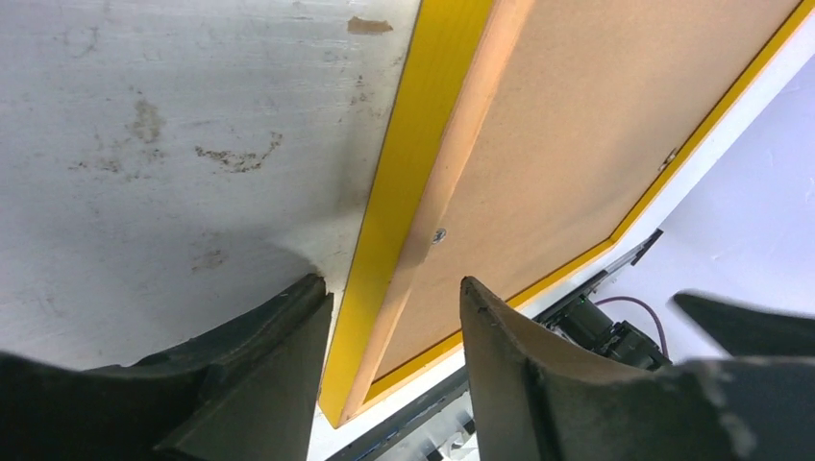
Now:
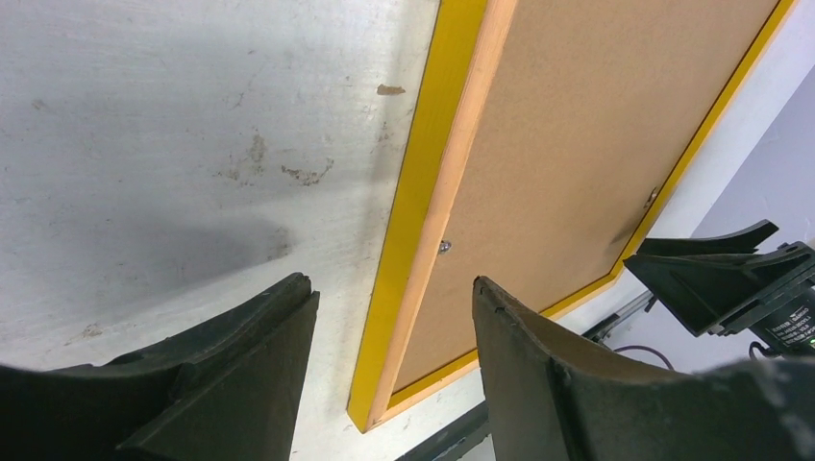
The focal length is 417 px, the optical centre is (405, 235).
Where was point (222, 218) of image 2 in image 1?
[104, 227]
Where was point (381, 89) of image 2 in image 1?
[354, 25]
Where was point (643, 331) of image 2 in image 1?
[627, 283]
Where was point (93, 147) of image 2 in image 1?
out of view
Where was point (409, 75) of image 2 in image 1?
[399, 2]
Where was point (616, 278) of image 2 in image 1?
[616, 242]
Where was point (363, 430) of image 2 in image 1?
[336, 425]
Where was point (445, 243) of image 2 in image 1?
[440, 232]
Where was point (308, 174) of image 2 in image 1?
[242, 156]
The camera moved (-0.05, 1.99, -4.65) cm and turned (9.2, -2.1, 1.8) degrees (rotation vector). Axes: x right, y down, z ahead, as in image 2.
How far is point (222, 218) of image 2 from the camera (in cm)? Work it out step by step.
Match in image 1: (104, 227)
Lens distortion: small
With the camera's turn undone = (104, 227) rotated by (-9.2, 2.1, -1.8) degrees = (124, 303)
Parallax in x = 124 - 222 = -98 px
Pixels from centre = 124 - 405 = -281 px
Depth = (focal length * move right - pixels from centre * move ahead) / parallax = (417 * (-0.05) - (-281) * (-4.65)) / (-98) = (-20.85 - 1306.65) / (-98) = -1327.5 / (-98) = 13.5 cm
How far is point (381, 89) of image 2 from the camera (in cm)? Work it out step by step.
Match in image 1: (354, 25)
Lens distortion: small
With the camera's turn undone = (354, 25) rotated by (-9.2, 2.1, -1.8) degrees = (367, 105)
Parallax in y = 105 - 89 = 16 px
Pixels from centre = 105 - 235 = -130 px
Depth = (focal length * move down - pixels from centre * move ahead) / parallax = (417 * 1.99 - (-130) * (-4.65)) / 16 = (829.83 - 604.5) / 16 = 225.33 / 16 = 14.1 cm
